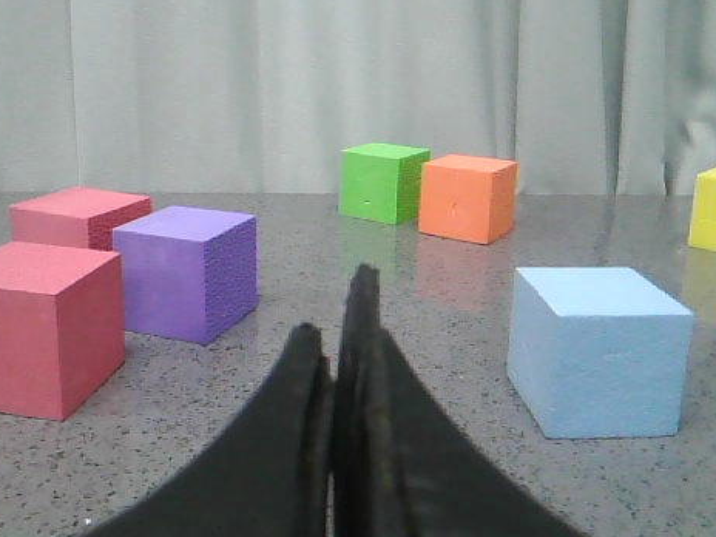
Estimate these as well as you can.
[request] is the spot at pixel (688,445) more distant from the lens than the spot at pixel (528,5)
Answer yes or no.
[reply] No
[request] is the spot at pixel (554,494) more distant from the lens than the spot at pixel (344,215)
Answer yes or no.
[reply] No
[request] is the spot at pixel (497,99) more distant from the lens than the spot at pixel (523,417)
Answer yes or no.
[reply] Yes
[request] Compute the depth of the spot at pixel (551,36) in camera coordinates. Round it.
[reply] 72cm
